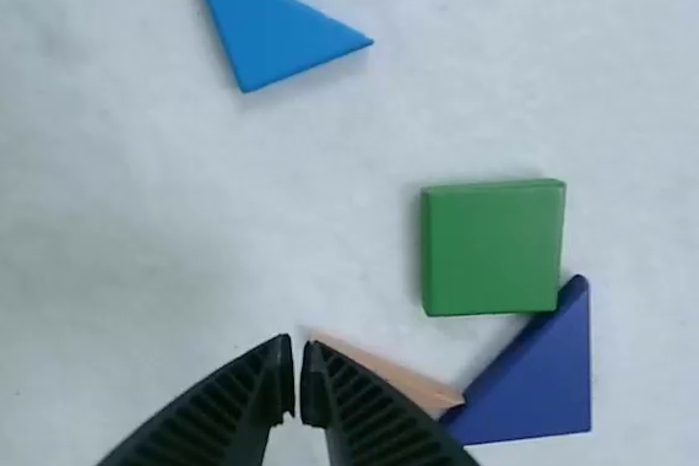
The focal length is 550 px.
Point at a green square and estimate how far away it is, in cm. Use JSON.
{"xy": [493, 248], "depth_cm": 14.5}
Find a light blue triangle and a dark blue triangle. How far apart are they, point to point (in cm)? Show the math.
Light blue triangle: pixel (276, 31), depth ~ 13.2 cm
Dark blue triangle: pixel (534, 385), depth ~ 15.7 cm
Difference in the image plane ~ 11.4 cm
Depth difference = 15.7 - 13.2 = 2.5 cm
Total distance = sqrt(difference in the image plane**2 + depth difference**2) = sqrt(11.4**2 + 2.5**2) = 11.7 cm
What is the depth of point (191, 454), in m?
0.091
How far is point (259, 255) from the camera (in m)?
0.157
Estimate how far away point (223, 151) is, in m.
0.149
